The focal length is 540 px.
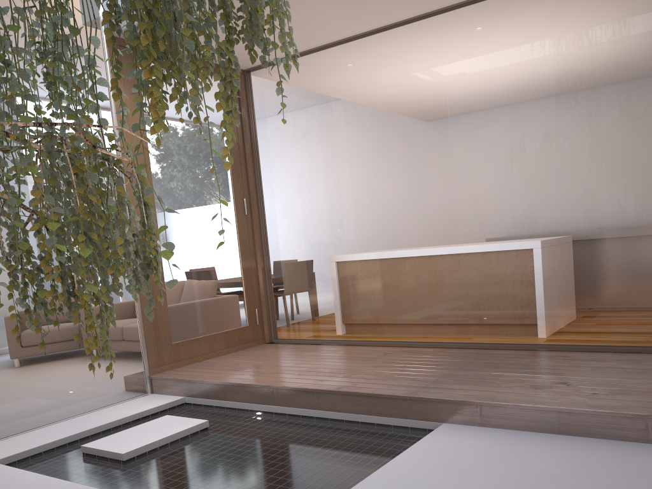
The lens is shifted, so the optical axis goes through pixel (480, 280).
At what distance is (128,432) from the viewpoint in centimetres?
316

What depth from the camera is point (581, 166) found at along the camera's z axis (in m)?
3.50

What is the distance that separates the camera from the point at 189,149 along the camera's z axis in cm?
432

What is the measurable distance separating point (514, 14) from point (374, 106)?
127cm

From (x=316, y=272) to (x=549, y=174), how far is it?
224 cm

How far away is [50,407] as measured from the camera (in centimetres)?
343

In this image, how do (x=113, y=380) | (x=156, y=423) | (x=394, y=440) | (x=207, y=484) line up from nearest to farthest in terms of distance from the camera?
(x=207, y=484) → (x=394, y=440) → (x=156, y=423) → (x=113, y=380)

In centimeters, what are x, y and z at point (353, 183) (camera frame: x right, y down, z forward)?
(-102, -79, 435)

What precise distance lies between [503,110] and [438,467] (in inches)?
96.1

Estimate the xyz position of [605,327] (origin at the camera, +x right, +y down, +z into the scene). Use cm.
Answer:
(86, 31, 355)

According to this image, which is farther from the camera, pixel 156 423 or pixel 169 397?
pixel 169 397

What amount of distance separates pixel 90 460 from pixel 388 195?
2.51 meters

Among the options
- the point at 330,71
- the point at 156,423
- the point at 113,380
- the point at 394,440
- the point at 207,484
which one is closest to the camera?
the point at 207,484

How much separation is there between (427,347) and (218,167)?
7.85 feet

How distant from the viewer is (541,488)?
2.04 meters

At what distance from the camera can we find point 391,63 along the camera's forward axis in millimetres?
4066

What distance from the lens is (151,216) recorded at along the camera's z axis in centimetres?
155

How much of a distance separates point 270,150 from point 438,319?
2.20 m

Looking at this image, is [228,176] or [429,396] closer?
[429,396]

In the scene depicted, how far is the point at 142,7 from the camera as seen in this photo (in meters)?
1.20

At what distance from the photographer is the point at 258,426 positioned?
3.20 metres

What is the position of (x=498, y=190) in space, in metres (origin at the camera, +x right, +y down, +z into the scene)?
(0.14, -0.64, 3.78)

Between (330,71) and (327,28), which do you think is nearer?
(327,28)
